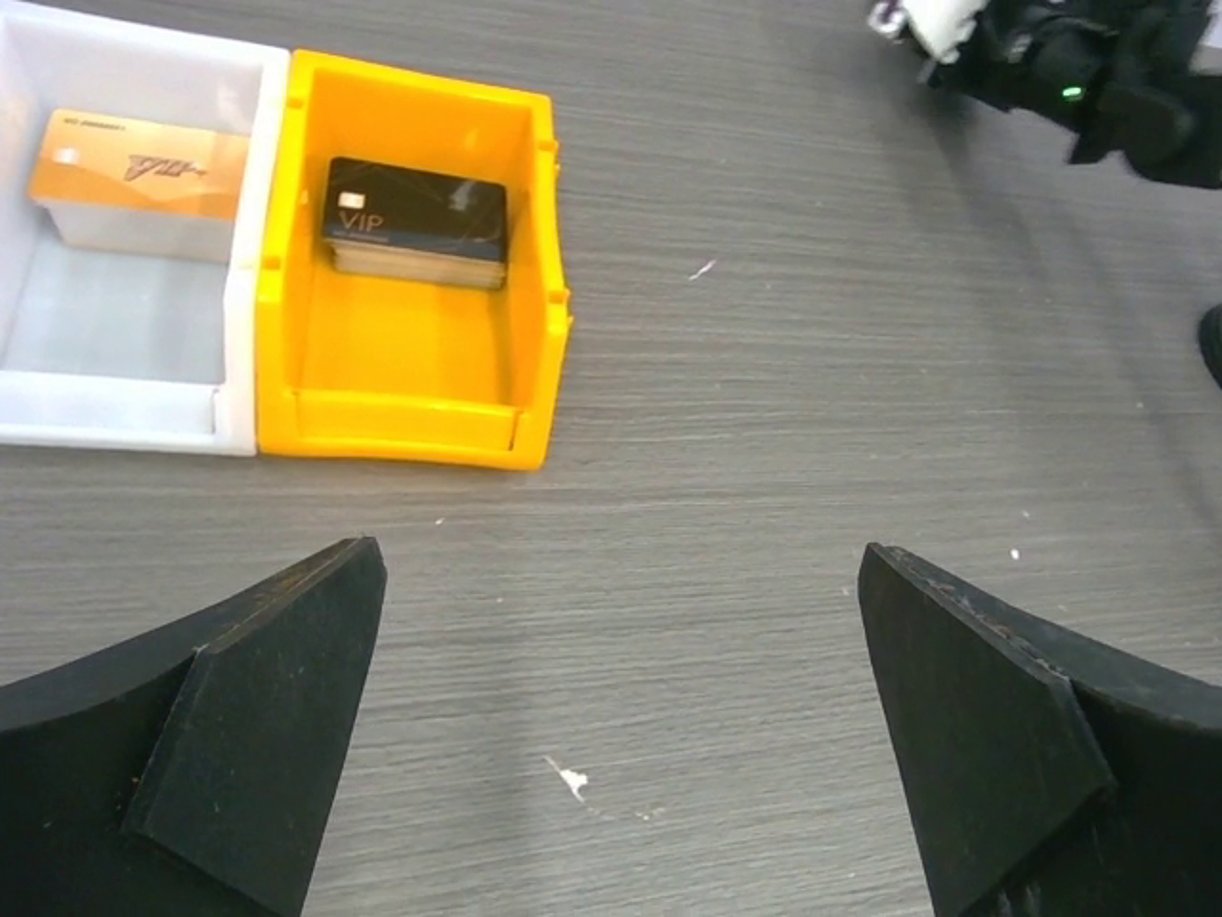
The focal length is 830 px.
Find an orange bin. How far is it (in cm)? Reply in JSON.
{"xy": [405, 363], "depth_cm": 40.4}
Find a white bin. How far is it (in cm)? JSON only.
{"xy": [63, 344], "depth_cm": 36.1}
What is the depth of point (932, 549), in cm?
44.6
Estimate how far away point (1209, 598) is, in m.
0.49
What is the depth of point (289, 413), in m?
0.33
